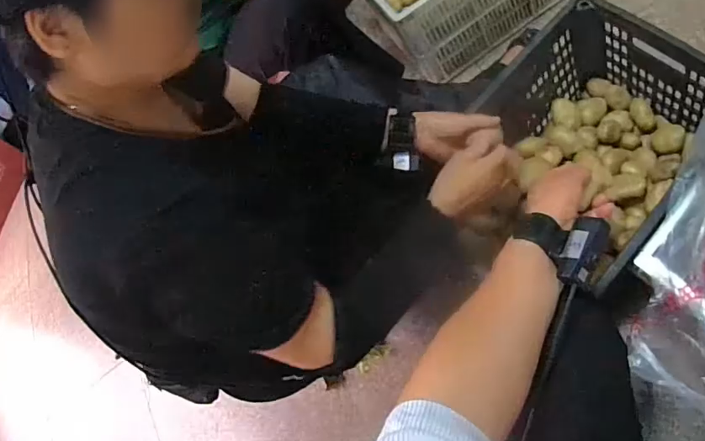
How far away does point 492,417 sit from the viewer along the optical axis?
0.366 metres

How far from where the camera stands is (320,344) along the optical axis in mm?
542

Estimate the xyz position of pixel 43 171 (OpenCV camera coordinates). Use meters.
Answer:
(-0.325, -0.041, 0.464)

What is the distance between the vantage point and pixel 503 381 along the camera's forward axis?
378 millimetres

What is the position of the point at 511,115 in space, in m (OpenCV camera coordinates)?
(0.291, -0.194, 0.912)

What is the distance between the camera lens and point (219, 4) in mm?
1025

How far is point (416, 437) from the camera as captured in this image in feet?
1.107

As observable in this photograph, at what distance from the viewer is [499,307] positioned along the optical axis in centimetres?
39.4

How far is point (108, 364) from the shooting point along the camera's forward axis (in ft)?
4.737

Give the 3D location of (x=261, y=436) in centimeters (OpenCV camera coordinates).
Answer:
(-23.1, 49.2, 111.3)

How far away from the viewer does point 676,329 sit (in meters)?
0.598

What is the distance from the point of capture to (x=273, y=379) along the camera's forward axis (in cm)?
71.2
